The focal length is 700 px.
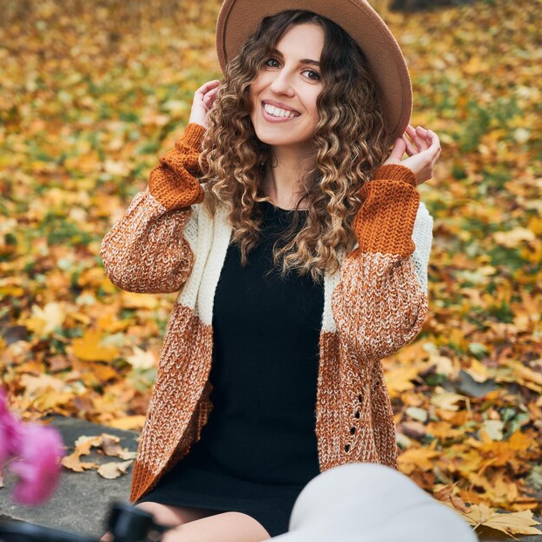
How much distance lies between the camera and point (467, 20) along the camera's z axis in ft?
26.6

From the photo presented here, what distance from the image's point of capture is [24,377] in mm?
3095

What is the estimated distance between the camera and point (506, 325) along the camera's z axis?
344cm

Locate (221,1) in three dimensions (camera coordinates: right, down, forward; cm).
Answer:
(-68, -371, 956)

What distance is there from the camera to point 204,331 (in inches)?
78.1

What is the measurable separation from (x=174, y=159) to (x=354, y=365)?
0.76 metres

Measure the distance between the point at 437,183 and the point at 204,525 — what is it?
3.82 metres

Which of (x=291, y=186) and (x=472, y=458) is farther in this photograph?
(x=472, y=458)

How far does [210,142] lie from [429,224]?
69 centimetres

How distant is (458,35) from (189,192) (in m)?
6.59

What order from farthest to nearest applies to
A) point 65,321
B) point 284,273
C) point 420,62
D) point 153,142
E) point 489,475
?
point 420,62 > point 153,142 > point 65,321 > point 489,475 > point 284,273

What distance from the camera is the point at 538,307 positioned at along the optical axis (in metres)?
3.53

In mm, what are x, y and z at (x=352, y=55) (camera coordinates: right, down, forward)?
(226, -600, 1937)

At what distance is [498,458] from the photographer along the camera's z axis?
2627 mm

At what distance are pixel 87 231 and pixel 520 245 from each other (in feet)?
8.63

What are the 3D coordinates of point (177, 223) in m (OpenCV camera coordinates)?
(-0.26, -0.13, 1.96)

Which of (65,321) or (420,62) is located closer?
(65,321)

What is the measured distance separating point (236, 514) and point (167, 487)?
0.91 feet

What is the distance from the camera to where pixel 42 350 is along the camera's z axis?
346 cm

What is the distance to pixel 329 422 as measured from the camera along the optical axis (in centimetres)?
191

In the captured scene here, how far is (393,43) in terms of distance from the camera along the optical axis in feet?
6.16

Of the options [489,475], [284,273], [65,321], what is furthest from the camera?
[65,321]
